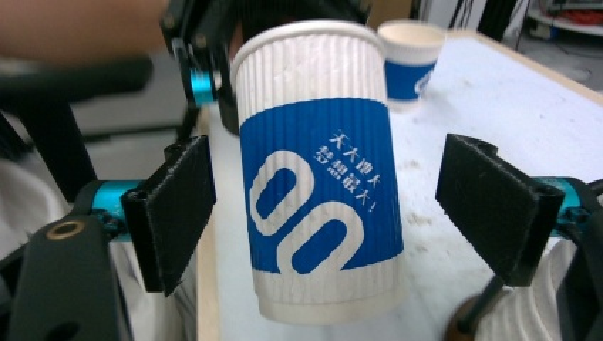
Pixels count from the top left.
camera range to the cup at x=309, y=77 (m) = 0.10
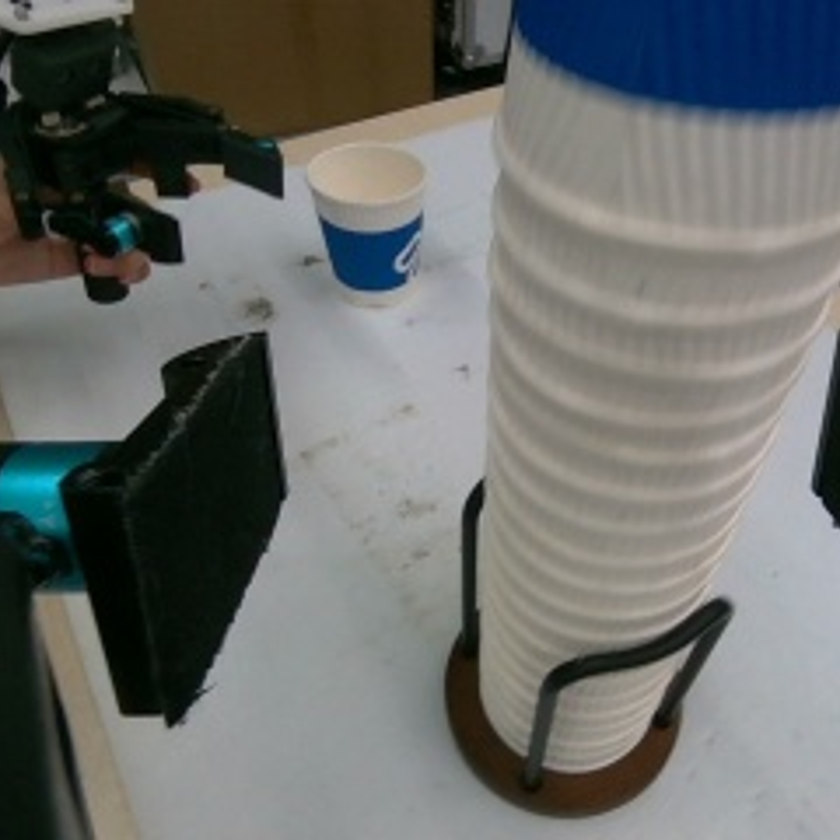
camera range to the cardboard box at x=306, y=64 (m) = 1.96
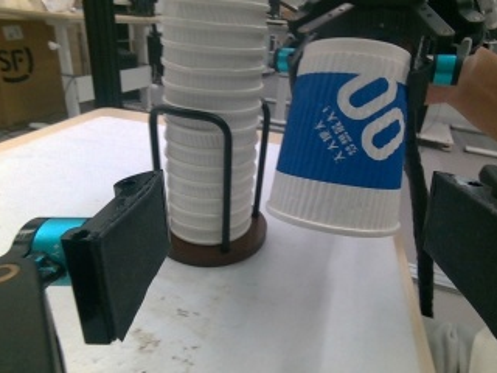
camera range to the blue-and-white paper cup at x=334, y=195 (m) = 0.16
